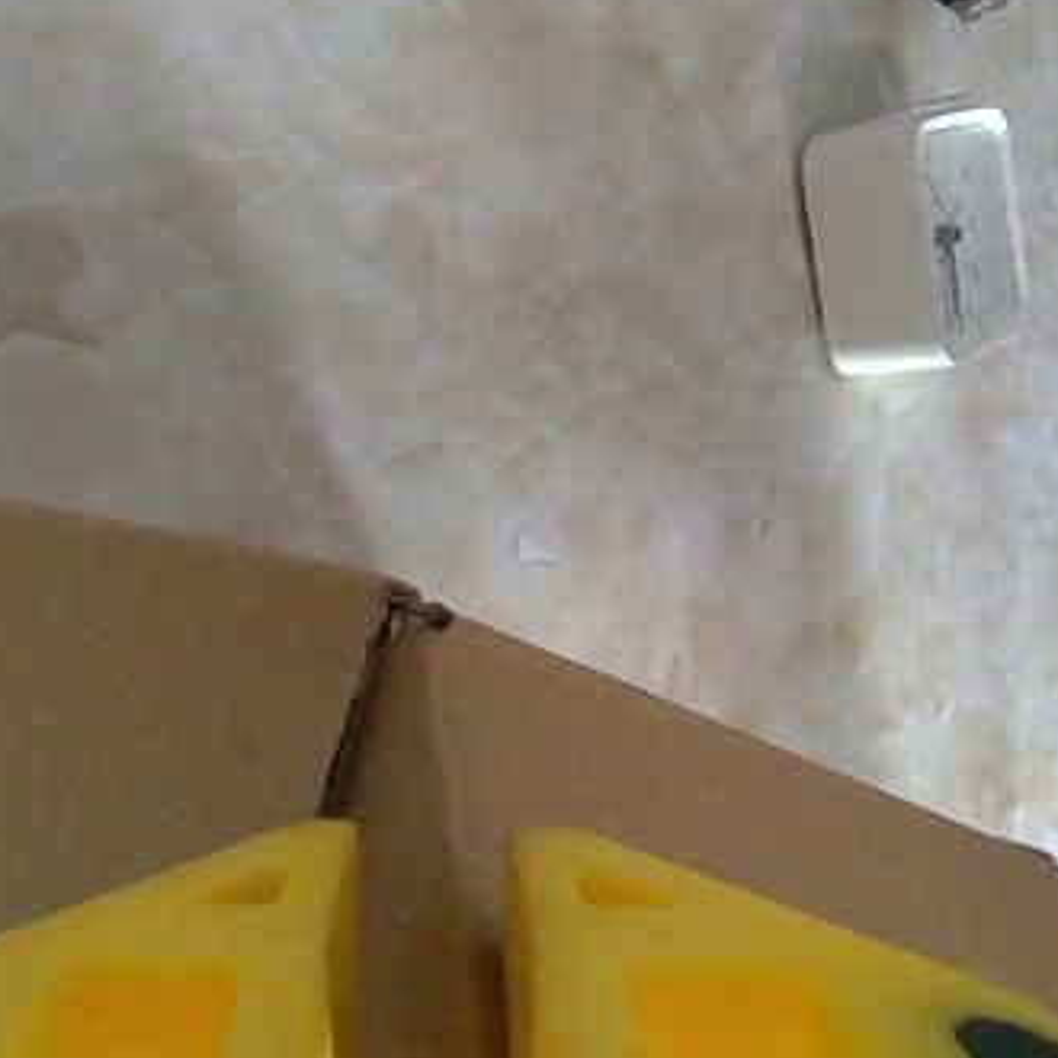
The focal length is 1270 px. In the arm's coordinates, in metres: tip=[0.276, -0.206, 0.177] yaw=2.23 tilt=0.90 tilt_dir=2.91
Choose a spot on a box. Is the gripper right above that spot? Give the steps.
Box: at (27, 706)
Spot straight below the gripper: (178, 807)
Offset right in the picture ≈ 0.003 m
Offset up in the picture ≈ 0.004 m
Picture right, in the arm's axes = (cos(yaw), sin(yaw)) = (cos(2.23), sin(2.23)) = (-0.612, 0.790)
Picture up, in the arm's axes = (-sin(yaw), cos(yaw)) = (-0.790, -0.612)
Move = offset right * picture right + offset up * picture up = 0.003 * (-0.612, 0.790) + 0.004 * (-0.790, -0.612) = (-0.005, 0.000) m
Goal = tip + move = (0.276, -0.206) + (-0.005, 0.000) = (0.271, -0.206) m
Distance to move = sqrt((-0.005)^2 + 0.000^2) = 0.005 m
Lined up (within 0.02 m)? 0.005 < 0.02, so yes
